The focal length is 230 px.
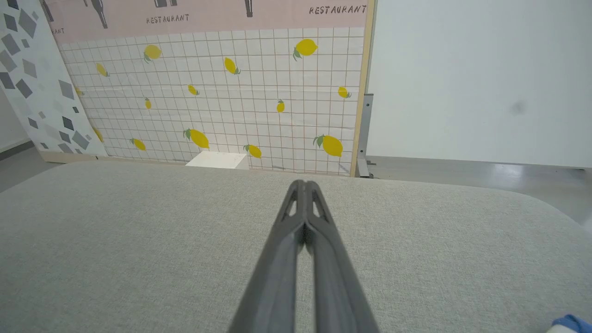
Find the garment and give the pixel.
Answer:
(569,322)

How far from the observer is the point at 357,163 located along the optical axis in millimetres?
1004

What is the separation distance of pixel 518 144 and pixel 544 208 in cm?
84.7

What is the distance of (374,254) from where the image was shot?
268mm

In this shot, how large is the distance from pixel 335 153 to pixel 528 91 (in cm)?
79.5

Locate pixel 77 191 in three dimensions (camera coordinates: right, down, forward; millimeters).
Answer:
(-405, 49, 406)

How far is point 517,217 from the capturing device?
33.0 cm

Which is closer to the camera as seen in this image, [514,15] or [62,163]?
[514,15]

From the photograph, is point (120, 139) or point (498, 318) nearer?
point (498, 318)

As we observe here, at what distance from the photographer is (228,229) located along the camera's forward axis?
309mm

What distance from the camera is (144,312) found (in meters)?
0.215

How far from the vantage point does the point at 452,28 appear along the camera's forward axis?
0.816 metres

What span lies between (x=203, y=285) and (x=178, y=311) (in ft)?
0.104

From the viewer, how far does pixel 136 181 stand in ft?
1.432

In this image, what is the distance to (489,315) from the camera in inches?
8.04

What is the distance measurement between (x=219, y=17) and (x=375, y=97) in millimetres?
675

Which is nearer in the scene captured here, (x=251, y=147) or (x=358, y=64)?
(x=358, y=64)

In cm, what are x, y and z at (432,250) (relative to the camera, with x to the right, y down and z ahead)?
(16.3, 10.4, 27.2)
